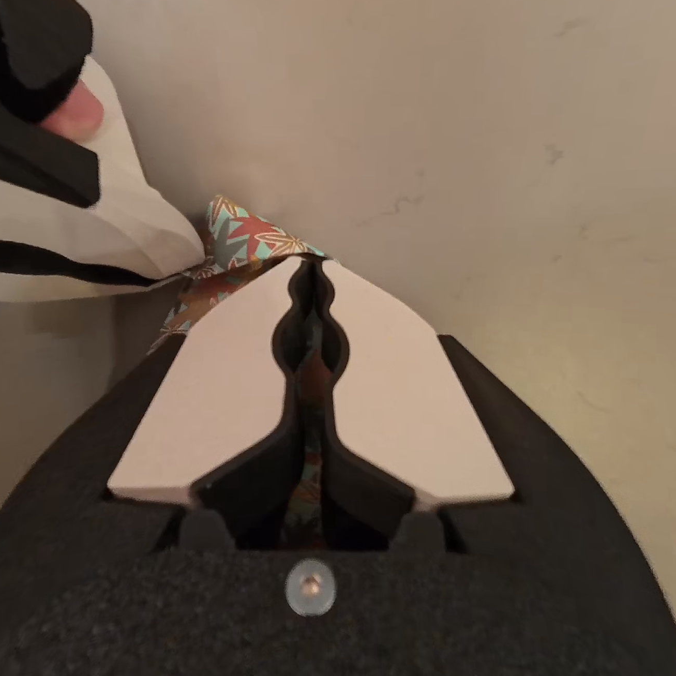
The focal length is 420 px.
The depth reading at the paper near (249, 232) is 5.4 in.
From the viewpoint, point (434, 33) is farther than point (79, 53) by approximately 2.7 in.
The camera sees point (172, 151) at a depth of 5.8 in.
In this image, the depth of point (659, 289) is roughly 5.5 in.
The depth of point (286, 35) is 5.7 in.
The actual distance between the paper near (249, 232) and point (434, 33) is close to 3.9 in.
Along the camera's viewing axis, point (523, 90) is 5.5 in out.
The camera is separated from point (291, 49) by 5.7 in.
